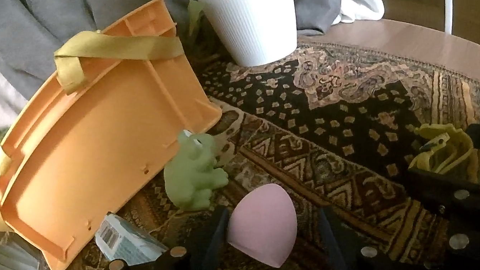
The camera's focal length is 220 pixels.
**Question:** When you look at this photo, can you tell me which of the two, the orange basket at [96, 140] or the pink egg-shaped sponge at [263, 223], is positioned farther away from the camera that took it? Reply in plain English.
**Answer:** Ranking the orange basket at [96, 140] and the pink egg-shaped sponge at [263, 223] by depth, the farther comes out as the orange basket.

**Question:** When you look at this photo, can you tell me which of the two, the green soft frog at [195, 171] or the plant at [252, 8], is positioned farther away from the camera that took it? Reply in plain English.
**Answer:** Ranking the green soft frog at [195, 171] and the plant at [252, 8] by depth, the farther comes out as the plant.

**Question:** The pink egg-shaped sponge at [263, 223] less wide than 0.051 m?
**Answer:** yes

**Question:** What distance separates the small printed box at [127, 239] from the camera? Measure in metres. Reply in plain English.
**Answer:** In this image, the depth of the small printed box at [127, 239] is roughly 0.092 m.

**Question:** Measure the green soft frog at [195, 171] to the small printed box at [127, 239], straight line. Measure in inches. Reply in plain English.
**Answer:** Going straight from the green soft frog at [195, 171] to the small printed box at [127, 239] covers 2.8 in.

